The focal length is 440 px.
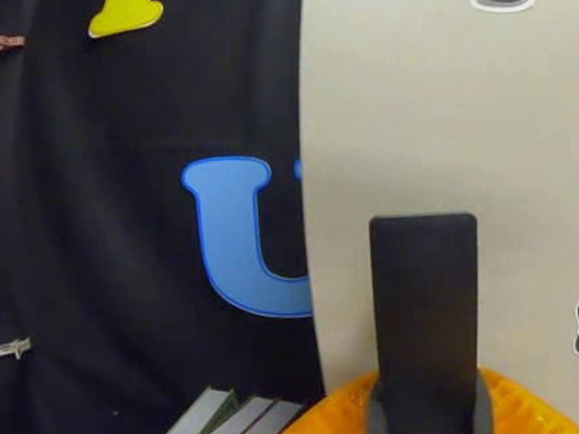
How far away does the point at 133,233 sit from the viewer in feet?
2.553

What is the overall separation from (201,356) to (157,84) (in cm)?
56.3

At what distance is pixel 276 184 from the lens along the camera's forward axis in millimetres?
715

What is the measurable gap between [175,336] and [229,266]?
0.660 feet

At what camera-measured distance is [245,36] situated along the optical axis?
2.315ft

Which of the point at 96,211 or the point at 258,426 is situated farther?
the point at 96,211

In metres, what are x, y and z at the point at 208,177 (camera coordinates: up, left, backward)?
(0.073, 0.141, -0.738)

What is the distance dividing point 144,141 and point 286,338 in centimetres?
46.5

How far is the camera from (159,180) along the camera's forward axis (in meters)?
0.758

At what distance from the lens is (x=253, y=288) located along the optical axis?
74.2 centimetres

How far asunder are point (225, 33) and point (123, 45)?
0.728 feet

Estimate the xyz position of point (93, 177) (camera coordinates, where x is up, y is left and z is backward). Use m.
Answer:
(0.076, 0.386, -0.783)

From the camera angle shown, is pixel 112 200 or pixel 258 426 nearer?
pixel 258 426

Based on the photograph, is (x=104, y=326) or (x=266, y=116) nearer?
(x=266, y=116)

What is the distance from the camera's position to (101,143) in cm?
77.5

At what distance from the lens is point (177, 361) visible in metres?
0.793

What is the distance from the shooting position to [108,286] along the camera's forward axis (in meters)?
0.798

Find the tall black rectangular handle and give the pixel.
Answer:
[425,345]
